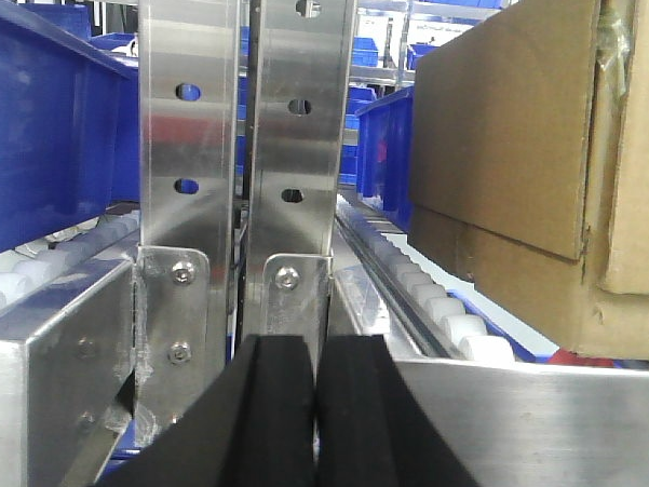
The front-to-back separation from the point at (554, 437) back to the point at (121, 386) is 9 cm.
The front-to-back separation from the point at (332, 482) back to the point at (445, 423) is 12 cm.
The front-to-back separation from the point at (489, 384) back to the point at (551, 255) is 10 cm.
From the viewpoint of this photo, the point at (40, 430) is 19 cm away.
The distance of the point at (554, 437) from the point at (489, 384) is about 3 cm.
